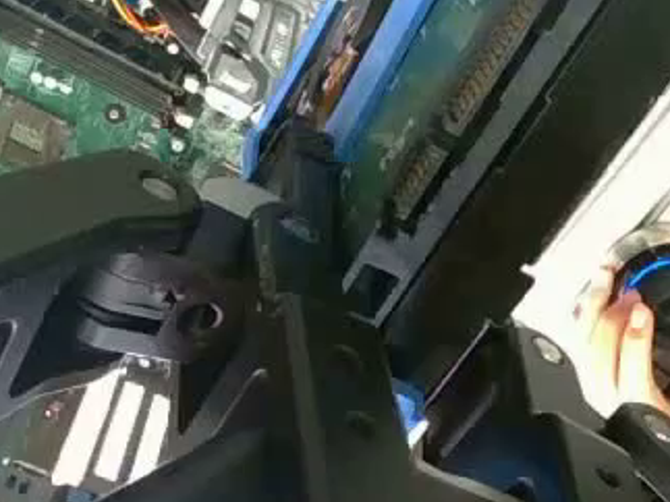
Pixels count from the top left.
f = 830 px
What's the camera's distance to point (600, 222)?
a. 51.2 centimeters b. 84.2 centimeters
a. 51.2 centimeters
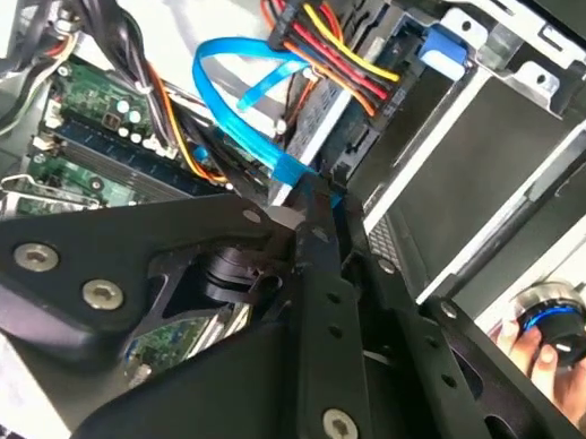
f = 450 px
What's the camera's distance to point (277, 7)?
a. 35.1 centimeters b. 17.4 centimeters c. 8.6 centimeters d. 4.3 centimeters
b. 17.4 centimeters
